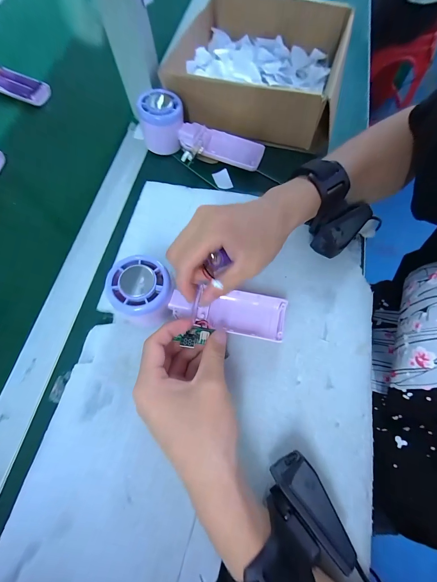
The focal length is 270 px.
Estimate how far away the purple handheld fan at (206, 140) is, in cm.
34.2
